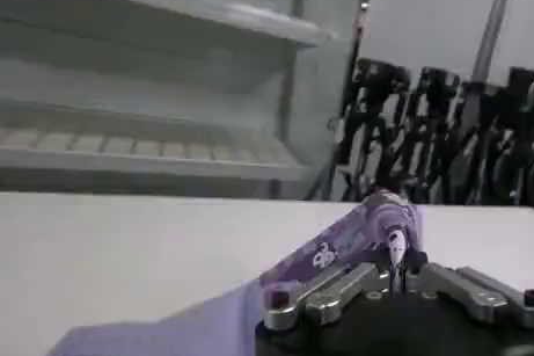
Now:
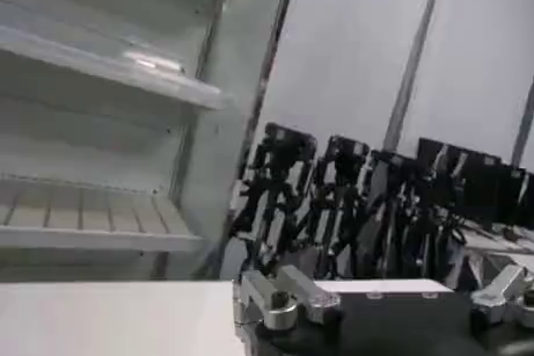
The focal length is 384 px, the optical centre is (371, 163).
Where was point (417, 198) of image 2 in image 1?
[509, 131]
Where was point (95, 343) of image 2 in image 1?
[253, 247]
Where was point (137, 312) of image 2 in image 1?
[277, 225]
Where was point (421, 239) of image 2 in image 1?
[513, 173]
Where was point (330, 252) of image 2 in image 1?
[424, 184]
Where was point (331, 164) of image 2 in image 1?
[423, 96]
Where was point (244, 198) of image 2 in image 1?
[344, 133]
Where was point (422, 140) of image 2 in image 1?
[513, 70]
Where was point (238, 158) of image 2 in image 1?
[339, 94]
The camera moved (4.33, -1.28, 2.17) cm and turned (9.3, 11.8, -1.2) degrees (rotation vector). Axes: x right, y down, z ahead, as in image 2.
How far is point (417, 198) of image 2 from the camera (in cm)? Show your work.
Same point in image 1: (509, 131)
Lens distortion: small
Corrected for the turn = (509, 131) rotated by (-9.3, -11.8, 1.2) degrees = (425, 196)
Shift in x = 425 - 417 = 8 px, too small to triangulate
Depth by eye ≈ 154.1 cm
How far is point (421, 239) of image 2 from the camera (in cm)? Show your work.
Same point in image 1: (513, 173)
Lens distortion: small
Corrected for the turn = (513, 173) rotated by (-9.3, -11.8, 1.2) degrees = (429, 236)
Shift in x = 429 - 421 = 8 px, too small to triangulate
Depth by eye ≈ 155.8 cm
